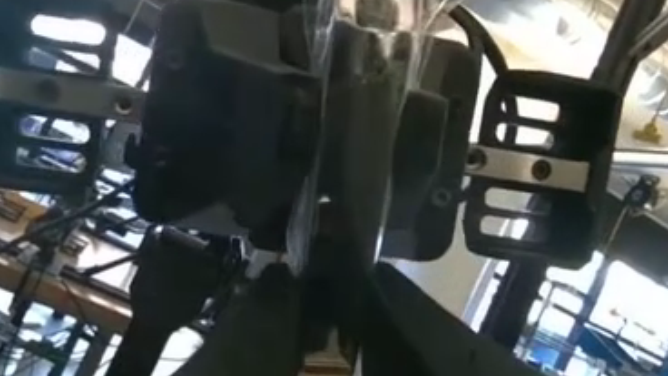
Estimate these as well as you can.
the point at <0, 313> ↔ the point at <383, 207> distance (centimeters): 311.3
the point at <530, 247> ↔ the point at <269, 137> distance (centimeters): 11.3
the point at <184, 166> ↔ the point at <305, 300> distance (centimeters): 6.2
the point at <184, 166> z distance from camera (centimeters): 14.4
closer to camera (the point at <269, 137> vs the point at <598, 320>): point at <269, 137>
depth excess of the point at <0, 313> over the point at <305, 300> (centimeters): 259.3
the point at <383, 207> distance from lens (centimeters): 9.9
viewer distance to the point at <530, 247> (centimeters): 18.8
